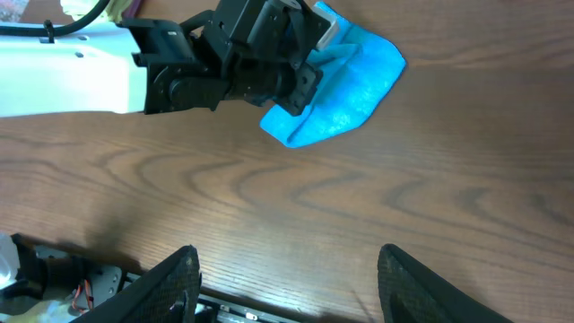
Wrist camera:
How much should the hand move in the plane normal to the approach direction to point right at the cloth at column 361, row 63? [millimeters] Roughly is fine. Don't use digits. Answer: one hundred twenty-one millimetres right; nineteen millimetres up
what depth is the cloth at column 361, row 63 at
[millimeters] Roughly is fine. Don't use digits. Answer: four hundred sixty-six millimetres
